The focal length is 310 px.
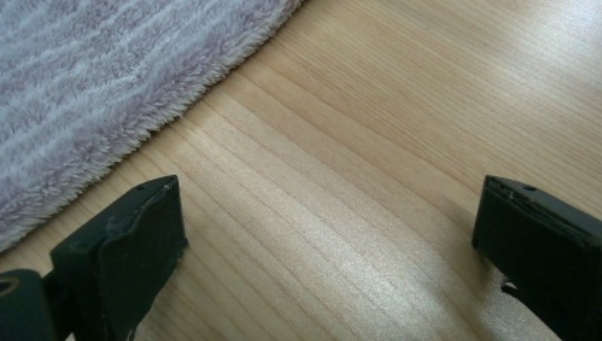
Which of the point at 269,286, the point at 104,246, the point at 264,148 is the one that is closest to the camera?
the point at 104,246

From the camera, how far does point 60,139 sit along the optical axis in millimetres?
103

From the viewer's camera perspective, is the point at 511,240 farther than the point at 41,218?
No

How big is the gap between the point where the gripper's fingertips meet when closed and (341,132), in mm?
22

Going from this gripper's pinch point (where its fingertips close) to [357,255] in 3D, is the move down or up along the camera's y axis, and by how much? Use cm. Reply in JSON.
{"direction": "down", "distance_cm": 2.0}

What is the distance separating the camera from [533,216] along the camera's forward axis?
0.067 meters

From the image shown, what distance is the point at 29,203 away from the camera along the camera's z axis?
9.8 centimetres

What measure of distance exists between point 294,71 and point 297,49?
0.013 metres

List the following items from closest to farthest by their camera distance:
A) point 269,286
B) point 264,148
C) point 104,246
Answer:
point 104,246 → point 269,286 → point 264,148

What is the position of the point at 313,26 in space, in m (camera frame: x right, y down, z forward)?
(0.006, -0.067, 0.143)

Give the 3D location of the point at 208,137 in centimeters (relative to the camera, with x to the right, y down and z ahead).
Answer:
(-3.5, -1.2, 11.6)

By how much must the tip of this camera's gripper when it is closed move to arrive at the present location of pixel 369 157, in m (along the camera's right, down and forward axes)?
(0.016, -0.011, 0.000)

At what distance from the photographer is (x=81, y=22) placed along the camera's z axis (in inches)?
4.93

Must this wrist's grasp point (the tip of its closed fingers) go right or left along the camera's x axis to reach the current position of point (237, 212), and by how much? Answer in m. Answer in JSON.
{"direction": "left", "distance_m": 0.030}

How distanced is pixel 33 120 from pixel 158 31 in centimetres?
5.5

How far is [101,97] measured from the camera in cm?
11.0

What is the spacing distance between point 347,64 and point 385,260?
0.270 feet

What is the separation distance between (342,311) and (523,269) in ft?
0.155

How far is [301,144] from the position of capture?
115 millimetres

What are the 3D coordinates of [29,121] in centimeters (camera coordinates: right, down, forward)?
(-9.3, -1.7, 10.5)

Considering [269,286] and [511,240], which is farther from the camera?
[269,286]

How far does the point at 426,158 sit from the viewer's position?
112 millimetres

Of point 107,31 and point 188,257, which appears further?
point 107,31

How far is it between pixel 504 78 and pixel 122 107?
15.2cm

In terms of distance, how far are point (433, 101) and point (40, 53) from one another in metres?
0.154

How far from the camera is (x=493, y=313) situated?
9.0cm

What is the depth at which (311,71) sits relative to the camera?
13.1 centimetres
